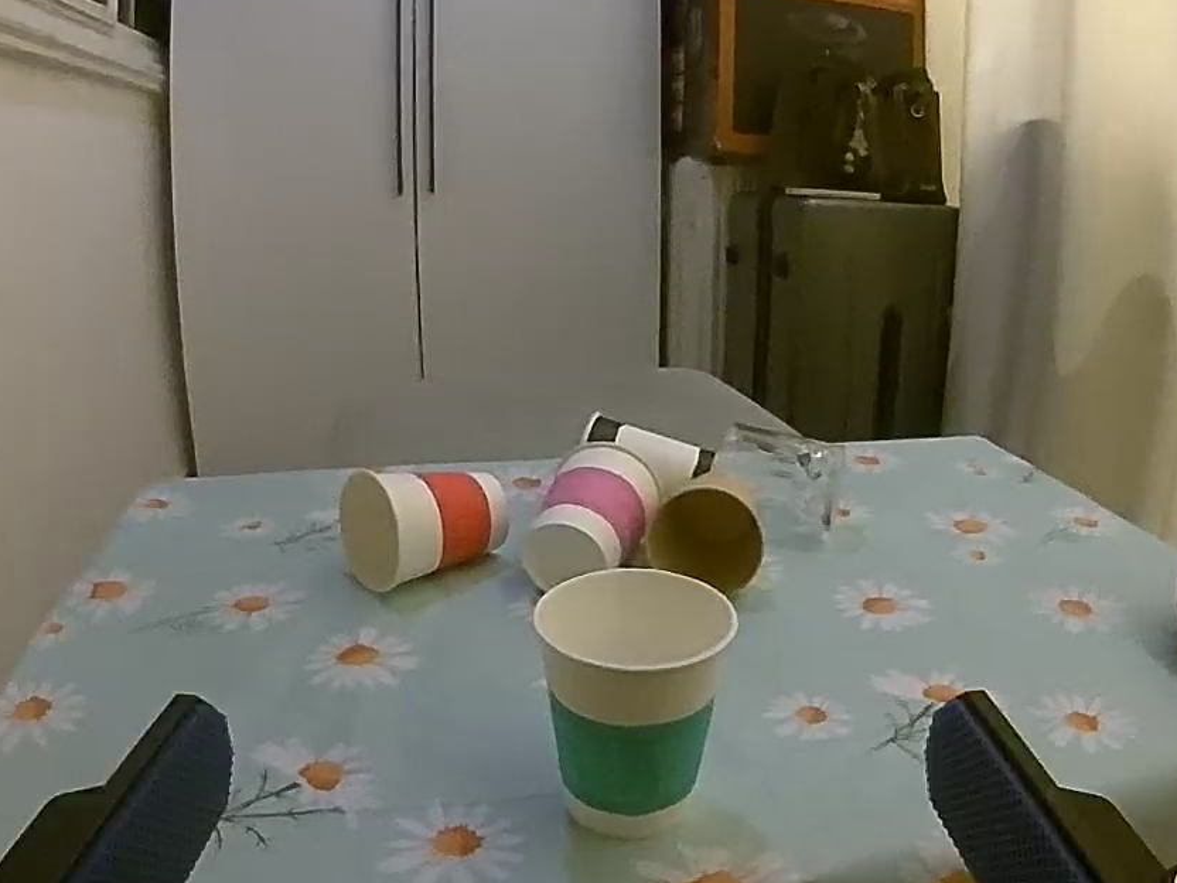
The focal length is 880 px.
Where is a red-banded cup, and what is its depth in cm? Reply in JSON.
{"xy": [425, 527], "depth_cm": 51.1}
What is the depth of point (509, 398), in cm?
114.7
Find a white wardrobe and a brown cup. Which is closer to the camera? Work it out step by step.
White wardrobe: at (425, 79), depth ≈ 158.8 cm
Brown cup: at (706, 527), depth ≈ 52.3 cm
Comparison: 52.3 < 158.8
Answer: brown cup
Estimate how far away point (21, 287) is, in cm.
98.3
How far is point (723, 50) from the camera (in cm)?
140.9
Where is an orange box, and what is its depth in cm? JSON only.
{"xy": [815, 37], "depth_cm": 141.2}
